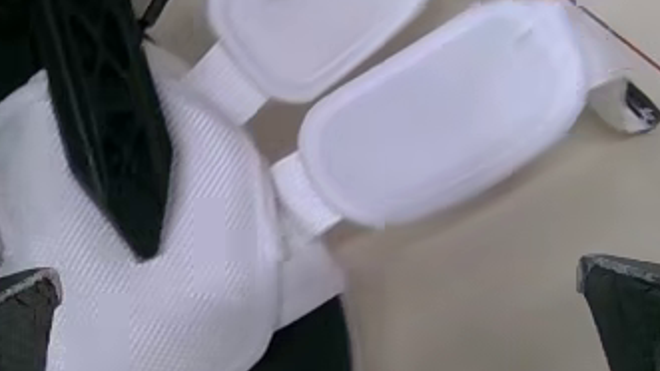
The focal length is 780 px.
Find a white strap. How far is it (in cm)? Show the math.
Position in the image: (220, 80)
Endpoints: (202, 62), (255, 110)
Size in the image = √((255 - 202)² + (110 - 62)²) = 72 px
Real size ≈ 2.2 cm
Distance from the camera = focal length · real size / size in the image = 780 · 2.2 / 72 = 23.8 cm
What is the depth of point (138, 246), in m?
0.203
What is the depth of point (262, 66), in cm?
23.0
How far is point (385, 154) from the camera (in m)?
0.214
